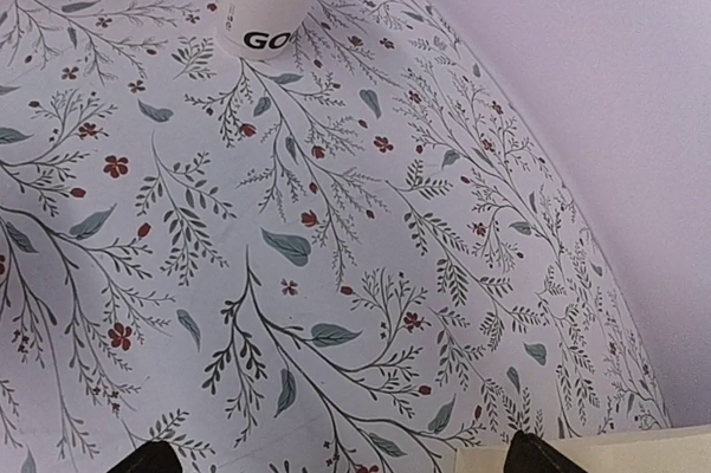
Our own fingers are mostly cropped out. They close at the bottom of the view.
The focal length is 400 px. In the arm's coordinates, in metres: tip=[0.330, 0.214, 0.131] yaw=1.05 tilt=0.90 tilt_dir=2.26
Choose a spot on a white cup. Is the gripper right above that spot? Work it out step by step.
White cup: pixel (263, 11)
Going straight down, the gripper lands at: (246, 439)
Gap right in the picture: about -0.022 m (measured in the arm's xy plane; from this camera angle, the point appears right of the landing spot)
Gap up in the picture: about 0.267 m
Picture right, in the arm's axes = (cos(yaw), sin(yaw)) = (cos(1.05), sin(1.05)) = (0.498, 0.867)
Picture up, in the arm's axes = (-sin(yaw), cos(yaw)) = (-0.867, 0.498)
Move = gap right * picture right + gap up * picture up = -0.022 * (0.498, 0.867) + 0.267 * (-0.867, 0.498) = (-0.242, 0.114) m
New position = tip + move = (0.330, 0.214) + (-0.242, 0.114) = (0.088, 0.328) m
Length of the move = sqrt((-0.242)^2 + 0.114^2) = 0.268 m
Lined up (within 0.02 m)? 0.268 >= 0.02, so no
